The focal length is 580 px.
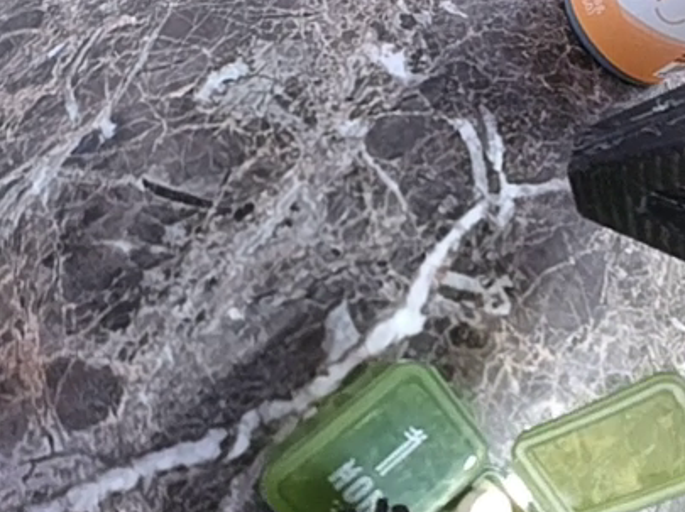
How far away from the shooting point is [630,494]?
0.334 feet

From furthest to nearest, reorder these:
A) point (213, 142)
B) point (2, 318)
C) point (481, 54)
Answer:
point (481, 54) → point (213, 142) → point (2, 318)

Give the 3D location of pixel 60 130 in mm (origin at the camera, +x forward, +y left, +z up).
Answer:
(123, 66, 28)

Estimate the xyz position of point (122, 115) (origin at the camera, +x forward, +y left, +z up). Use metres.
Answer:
(0.128, 0.052, 0.033)

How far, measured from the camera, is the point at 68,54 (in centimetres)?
12.7

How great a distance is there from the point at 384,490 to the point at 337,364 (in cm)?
3.5

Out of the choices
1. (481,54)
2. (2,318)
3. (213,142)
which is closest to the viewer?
(2,318)

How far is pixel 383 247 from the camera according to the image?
14.0 centimetres

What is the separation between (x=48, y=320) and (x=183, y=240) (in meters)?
0.035

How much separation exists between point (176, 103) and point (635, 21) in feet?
0.445

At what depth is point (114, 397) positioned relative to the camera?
11.6 cm

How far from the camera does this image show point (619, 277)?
16.0 centimetres

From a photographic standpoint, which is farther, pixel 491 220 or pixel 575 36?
pixel 575 36

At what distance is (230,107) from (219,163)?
0.015m

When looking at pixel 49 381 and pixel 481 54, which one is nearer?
pixel 49 381

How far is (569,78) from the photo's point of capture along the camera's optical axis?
0.558 ft

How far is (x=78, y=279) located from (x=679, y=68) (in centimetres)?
18.8

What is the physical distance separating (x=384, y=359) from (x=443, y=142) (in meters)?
0.059

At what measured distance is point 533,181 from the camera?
157mm

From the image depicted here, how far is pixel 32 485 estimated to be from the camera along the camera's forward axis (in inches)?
4.19

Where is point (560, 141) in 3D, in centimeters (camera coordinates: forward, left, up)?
(16.3, -6.5, 3.4)

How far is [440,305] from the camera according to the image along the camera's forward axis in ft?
0.464

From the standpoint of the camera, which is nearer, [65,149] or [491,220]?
[65,149]
